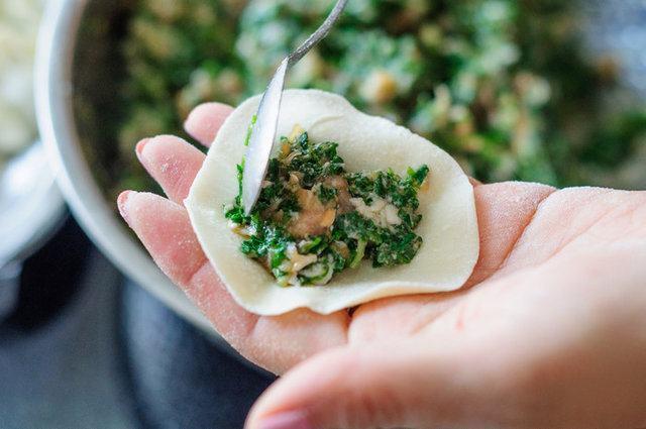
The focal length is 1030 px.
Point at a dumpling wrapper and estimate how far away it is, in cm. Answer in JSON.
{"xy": [358, 154], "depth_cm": 33.9}
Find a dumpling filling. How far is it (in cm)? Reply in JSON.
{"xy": [328, 214], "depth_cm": 31.5}
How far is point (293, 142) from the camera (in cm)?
33.2
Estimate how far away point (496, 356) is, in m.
0.263
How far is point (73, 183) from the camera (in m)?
0.383
